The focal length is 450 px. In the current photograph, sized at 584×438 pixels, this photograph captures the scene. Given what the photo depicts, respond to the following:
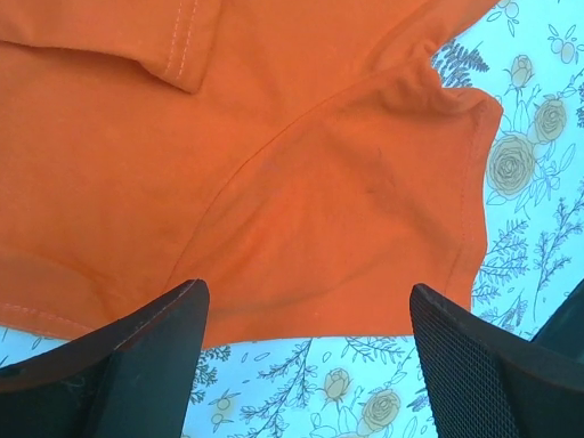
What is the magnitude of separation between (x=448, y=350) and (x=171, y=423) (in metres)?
0.073

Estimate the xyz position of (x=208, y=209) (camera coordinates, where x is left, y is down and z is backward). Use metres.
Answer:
(0.040, -0.005, -0.218)

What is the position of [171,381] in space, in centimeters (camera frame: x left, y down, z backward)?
(3.1, 4.2, -11.5)

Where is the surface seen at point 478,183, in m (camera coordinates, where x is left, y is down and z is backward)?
(-0.114, -0.022, -0.269)

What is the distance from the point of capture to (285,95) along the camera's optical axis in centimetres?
22.3

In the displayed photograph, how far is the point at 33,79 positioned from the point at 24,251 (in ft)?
0.237

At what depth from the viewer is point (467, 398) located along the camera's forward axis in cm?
9.2

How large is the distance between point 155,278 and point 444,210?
0.543 ft

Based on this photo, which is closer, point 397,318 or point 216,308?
point 216,308

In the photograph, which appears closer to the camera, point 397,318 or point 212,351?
point 212,351

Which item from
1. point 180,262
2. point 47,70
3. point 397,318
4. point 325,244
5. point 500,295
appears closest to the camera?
point 47,70

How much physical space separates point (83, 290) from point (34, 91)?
3.42 inches

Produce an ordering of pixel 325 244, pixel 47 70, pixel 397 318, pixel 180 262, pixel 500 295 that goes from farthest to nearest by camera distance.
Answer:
pixel 500 295 > pixel 397 318 > pixel 325 244 > pixel 180 262 > pixel 47 70

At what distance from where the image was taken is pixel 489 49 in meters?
0.259

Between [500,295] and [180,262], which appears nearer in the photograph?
[180,262]

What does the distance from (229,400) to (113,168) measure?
13.7 centimetres

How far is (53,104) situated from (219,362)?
14.6 cm

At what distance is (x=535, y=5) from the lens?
26.4cm

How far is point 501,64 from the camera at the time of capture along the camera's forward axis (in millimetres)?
263

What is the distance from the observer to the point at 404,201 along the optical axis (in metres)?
0.254

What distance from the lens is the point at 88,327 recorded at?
0.205 meters

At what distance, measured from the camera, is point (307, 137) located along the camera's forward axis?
0.754 feet

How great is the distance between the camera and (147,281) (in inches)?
8.44
